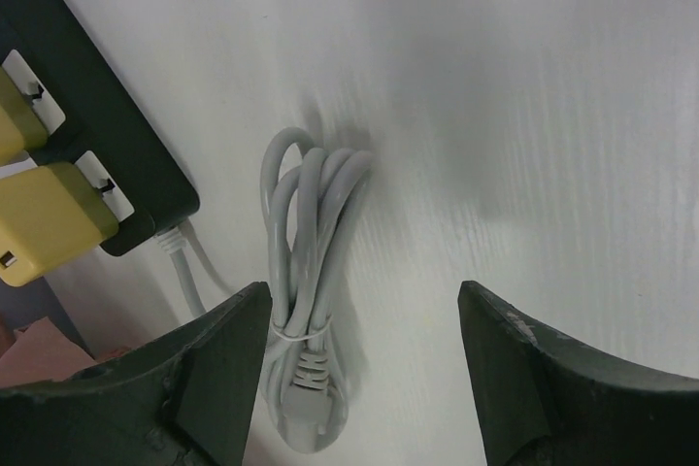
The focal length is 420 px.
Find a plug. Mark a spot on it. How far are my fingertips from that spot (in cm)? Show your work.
Where the fingertips would meet: pixel (364, 287), depth ≈ 14.9 cm
Plug: pixel (32, 217), depth ≈ 17.1 cm
Ahead = object depth − fingertip depth = 17.1 − 14.9 = 2.2 cm
Right of the fingertips ≈ -13.7 cm
Down from the fingertips ≈ -2.5 cm
Total distance = √(ahead² + right² + down²) = √(2.2² + (-13.7)² + (-2.5)²) = 14.1 cm
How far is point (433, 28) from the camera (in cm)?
14.8
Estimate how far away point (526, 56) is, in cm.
14.3
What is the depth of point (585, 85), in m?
0.141
